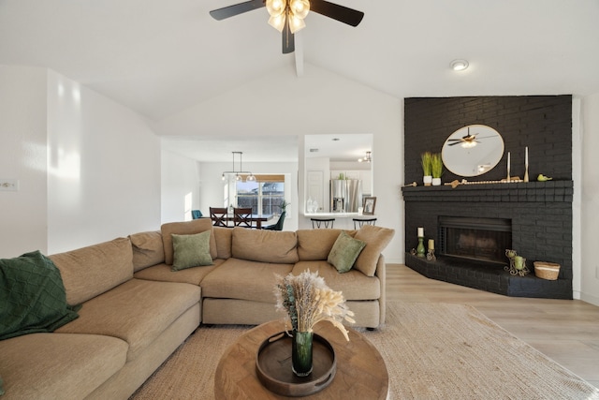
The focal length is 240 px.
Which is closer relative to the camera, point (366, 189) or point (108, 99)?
point (108, 99)

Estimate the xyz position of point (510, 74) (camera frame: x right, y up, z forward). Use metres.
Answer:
(2.66, 1.58, 2.97)

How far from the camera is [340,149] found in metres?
5.95

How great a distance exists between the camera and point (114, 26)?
2.31 m

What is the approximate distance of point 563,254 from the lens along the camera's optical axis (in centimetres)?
290

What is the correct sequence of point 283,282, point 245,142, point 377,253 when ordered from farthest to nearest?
1. point 245,142
2. point 377,253
3. point 283,282

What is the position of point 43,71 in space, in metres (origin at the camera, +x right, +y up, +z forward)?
(-2.69, 1.35, 2.48)

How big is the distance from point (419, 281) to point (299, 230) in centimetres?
195

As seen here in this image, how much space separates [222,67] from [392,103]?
9.61 ft

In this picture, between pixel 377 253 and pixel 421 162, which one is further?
pixel 421 162

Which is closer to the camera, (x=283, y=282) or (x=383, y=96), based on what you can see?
(x=283, y=282)

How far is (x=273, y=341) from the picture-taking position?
124cm

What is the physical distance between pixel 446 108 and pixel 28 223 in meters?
5.65

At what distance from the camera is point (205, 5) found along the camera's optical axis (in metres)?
2.48

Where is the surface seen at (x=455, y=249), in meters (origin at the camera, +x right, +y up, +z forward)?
(2.52, -0.80, 3.80)

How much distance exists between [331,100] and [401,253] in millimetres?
3021

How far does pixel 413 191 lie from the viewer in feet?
13.1

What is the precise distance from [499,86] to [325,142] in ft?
9.72

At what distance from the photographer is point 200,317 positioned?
2.18 metres

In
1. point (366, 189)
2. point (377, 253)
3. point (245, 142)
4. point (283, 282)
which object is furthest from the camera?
point (366, 189)

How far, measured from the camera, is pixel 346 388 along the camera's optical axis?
37.8 inches

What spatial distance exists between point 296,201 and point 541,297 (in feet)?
19.8

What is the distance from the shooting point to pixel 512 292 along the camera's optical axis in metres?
2.89
